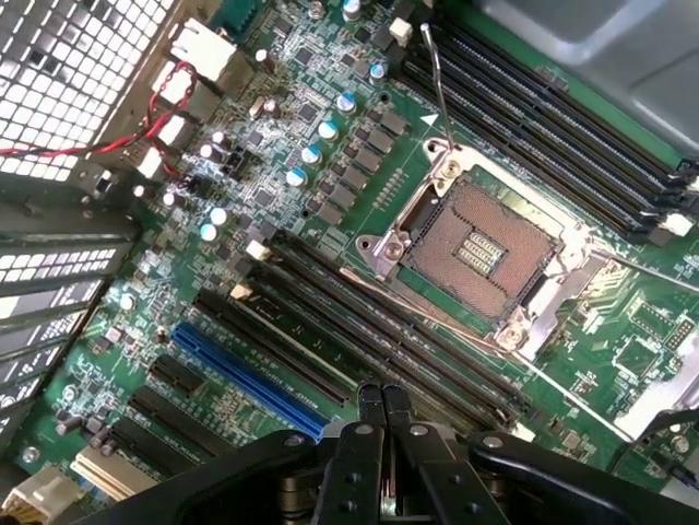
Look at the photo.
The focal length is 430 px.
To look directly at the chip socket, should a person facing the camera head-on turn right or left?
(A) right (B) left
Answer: B
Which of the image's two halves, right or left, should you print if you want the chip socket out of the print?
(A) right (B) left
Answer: B
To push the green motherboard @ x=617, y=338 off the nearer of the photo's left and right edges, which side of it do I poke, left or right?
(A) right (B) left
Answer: B
